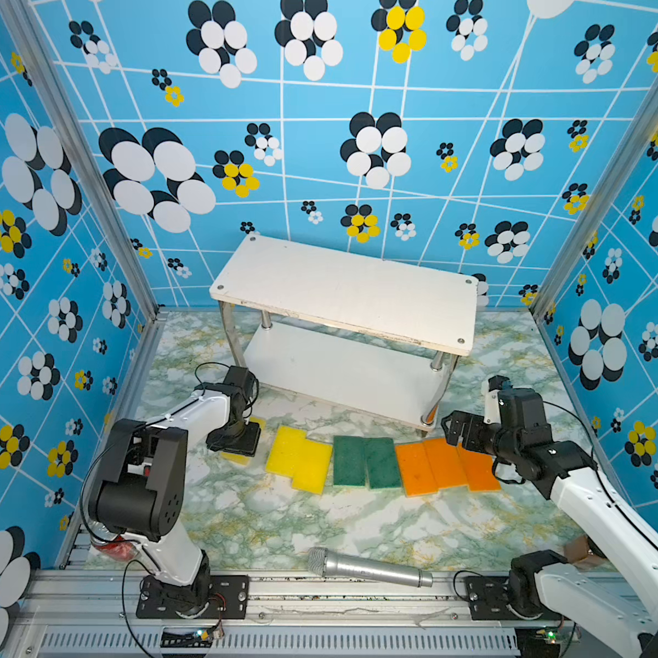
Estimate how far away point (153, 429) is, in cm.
51.8
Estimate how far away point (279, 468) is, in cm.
90.9
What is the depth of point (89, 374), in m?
0.962
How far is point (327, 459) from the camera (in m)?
0.920
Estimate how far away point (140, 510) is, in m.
0.467
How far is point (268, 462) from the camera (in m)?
0.903
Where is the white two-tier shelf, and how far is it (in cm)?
(383, 349), 105.9 cm
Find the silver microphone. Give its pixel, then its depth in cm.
(322, 561), 75.4 cm
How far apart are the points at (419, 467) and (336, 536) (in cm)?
23.7
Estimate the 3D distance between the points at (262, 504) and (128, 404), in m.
0.457
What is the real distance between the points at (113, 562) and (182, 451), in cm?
48.0
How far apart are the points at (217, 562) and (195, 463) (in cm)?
22.3
